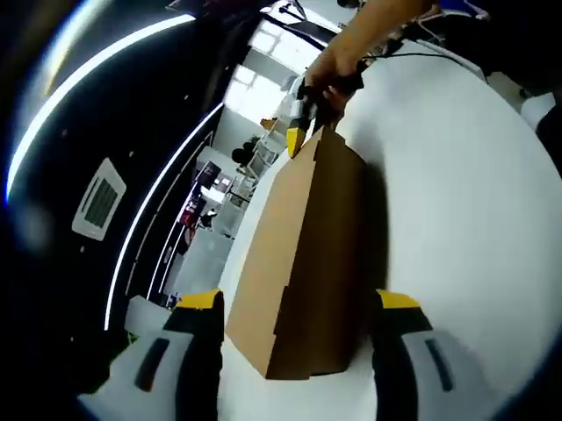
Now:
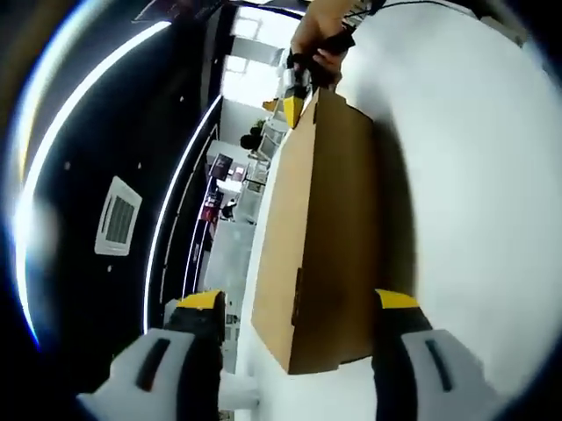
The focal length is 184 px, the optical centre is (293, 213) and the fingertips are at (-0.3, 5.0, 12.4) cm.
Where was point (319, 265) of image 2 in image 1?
[303, 284]
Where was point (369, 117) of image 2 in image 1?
[362, 159]
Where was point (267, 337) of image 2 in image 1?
[241, 346]
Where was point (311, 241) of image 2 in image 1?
[298, 265]
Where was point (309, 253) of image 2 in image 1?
[295, 274]
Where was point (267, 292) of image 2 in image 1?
[247, 302]
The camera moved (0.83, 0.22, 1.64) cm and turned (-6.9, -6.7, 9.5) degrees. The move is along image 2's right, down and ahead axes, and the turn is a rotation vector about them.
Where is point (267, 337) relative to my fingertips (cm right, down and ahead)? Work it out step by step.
In image 1: (241, 346)
Lens distortion: too large to triangulate
Depth ≈ 15.3 cm
Right of the camera ≈ -2.6 cm
Down from the camera ≈ 12.4 cm
Offset = (right, down, depth) − fingertips = (-2.6, 12.4, 15.3) − (-0.3, 5.0, 12.4) = (-2.3, 7.4, 2.9) cm
Between the fingers? no
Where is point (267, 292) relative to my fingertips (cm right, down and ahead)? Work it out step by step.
In image 1: (247, 302)
Lens distortion: too large to triangulate
Depth ≈ 19.2 cm
Right of the camera ≈ -2.9 cm
Down from the camera ≈ 8.8 cm
Offset = (right, down, depth) − fingertips = (-2.9, 8.8, 19.2) − (-0.3, 5.0, 12.4) = (-2.6, 3.8, 6.8) cm
Between the fingers? no
